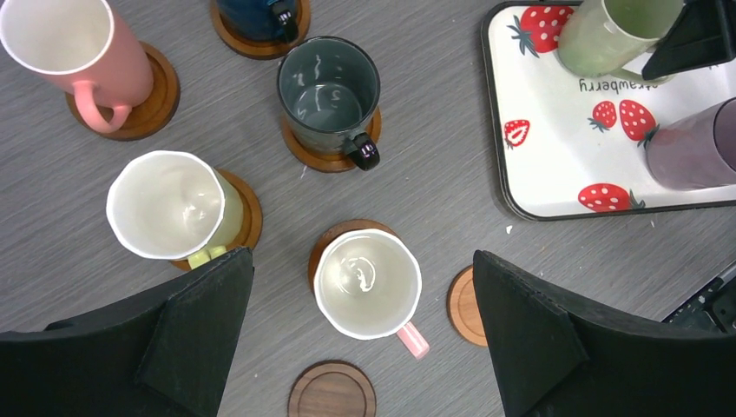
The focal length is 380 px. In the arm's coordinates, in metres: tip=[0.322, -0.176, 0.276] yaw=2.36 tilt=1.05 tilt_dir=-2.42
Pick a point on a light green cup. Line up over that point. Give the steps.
Light green cup: at (614, 28)
Spot straight below the gripper: (339, 268)
Gap right in the picture: about 0.271 m
Gap up in the picture: about 0.235 m
Picture right, in the arm's axes = (cos(yaw), sin(yaw)) = (cos(2.36), sin(2.36)) = (-0.710, 0.704)
Picture up, in the arm's axes = (-sin(yaw), cos(yaw)) = (-0.704, -0.710)
Move = gap right * picture right + gap up * picture up = 0.271 * (-0.710, 0.704) + 0.235 * (-0.704, -0.710) = (-0.358, 0.024) m
Target = tip + move = (0.322, -0.176) + (-0.358, 0.024) = (-0.036, -0.152) m
Distance to move = sqrt((-0.358)^2 + 0.024^2) = 0.359 m
Already lined up (within 0.02 m)? 0.359 >= 0.02, so no
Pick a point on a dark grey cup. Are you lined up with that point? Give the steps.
Dark grey cup: at (328, 73)
Spot straight below the gripper: (339, 268)
Gap right in the picture: about -0.016 m
Gap up in the picture: about 0.197 m
Picture right, in the arm's axes = (cos(yaw), sin(yaw)) = (cos(2.36), sin(2.36)) = (-0.710, 0.704)
Picture up, in the arm's axes = (-sin(yaw), cos(yaw)) = (-0.704, -0.710)
Move = gap right * picture right + gap up * picture up = -0.016 * (-0.710, 0.704) + 0.197 * (-0.704, -0.710) = (-0.127, -0.151) m
Target = tip + move = (0.322, -0.176) + (-0.127, -0.151) = (0.195, -0.327) m
Distance to move = sqrt((-0.127)^2 + (-0.151)^2) = 0.197 m
Lined up (within 0.02 m)? 0.197 >= 0.02, so no
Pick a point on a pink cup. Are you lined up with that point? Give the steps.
Pink cup: at (68, 38)
Spot straight below the gripper: (339, 268)
Gap right in the picture: about -0.242 m
Gap up in the picture: about 0.197 m
Picture right, in the arm's axes = (cos(yaw), sin(yaw)) = (cos(2.36), sin(2.36)) = (-0.710, 0.704)
Picture up, in the arm's axes = (-sin(yaw), cos(yaw)) = (-0.704, -0.710)
Move = gap right * picture right + gap up * picture up = -0.242 * (-0.710, 0.704) + 0.197 * (-0.704, -0.710) = (0.033, -0.310) m
Target = tip + move = (0.322, -0.176) + (0.033, -0.310) = (0.355, -0.486) m
Distance to move = sqrt(0.033^2 + (-0.310)^2) = 0.312 m
Lined up (within 0.02 m)? 0.312 >= 0.02, so no
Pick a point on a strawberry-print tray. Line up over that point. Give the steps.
Strawberry-print tray: at (574, 122)
Spot straight below the gripper: (339, 268)
Gap right in the picture: about 0.282 m
Gap up in the picture: about 0.174 m
Picture right, in the arm's axes = (cos(yaw), sin(yaw)) = (cos(2.36), sin(2.36)) = (-0.710, 0.704)
Picture up, in the arm's axes = (-sin(yaw), cos(yaw)) = (-0.704, -0.710)
Move = gap right * picture right + gap up * picture up = 0.282 * (-0.710, 0.704) + 0.174 * (-0.704, -0.710) = (-0.323, 0.075) m
Target = tip + move = (0.322, -0.176) + (-0.323, 0.075) = (-0.001, -0.101) m
Distance to move = sqrt((-0.323)^2 + 0.075^2) = 0.332 m
Already lined up (within 0.02 m)? 0.332 >= 0.02, so no
